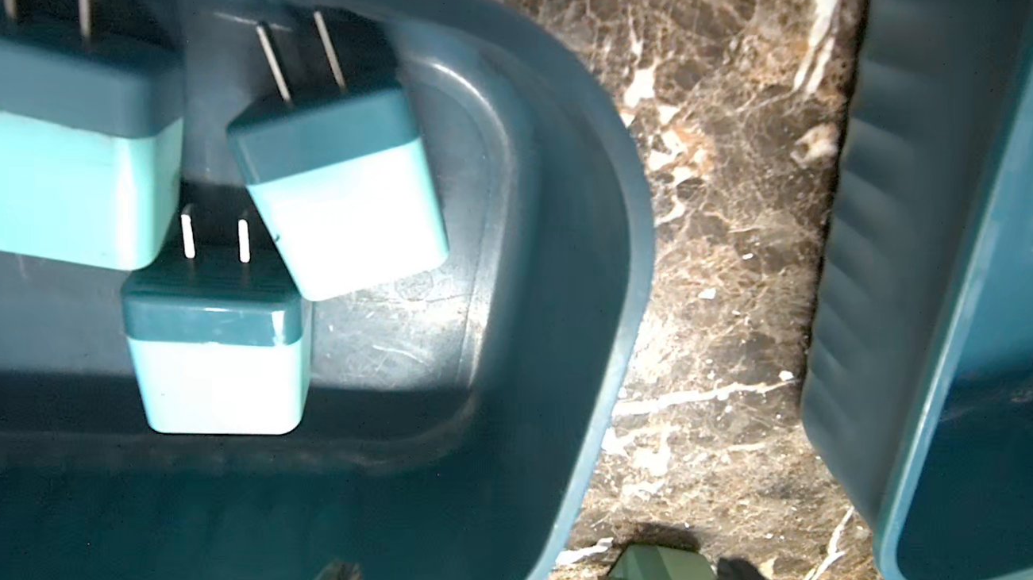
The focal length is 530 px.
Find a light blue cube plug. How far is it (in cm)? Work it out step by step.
Location: (47, 111)
Edge pixels: (17, 253), (54, 21)
Size in the image = √((54 − 17)² + (253 − 21)²) = 235 px
True size ≈ 4.8 cm
Depth = focal length × true size ÷ size in the image = 530 × 4.8 ÷ 235 = 10.8 cm
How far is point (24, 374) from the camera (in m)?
0.158
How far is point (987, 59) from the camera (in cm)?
11.6
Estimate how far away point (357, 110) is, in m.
0.117
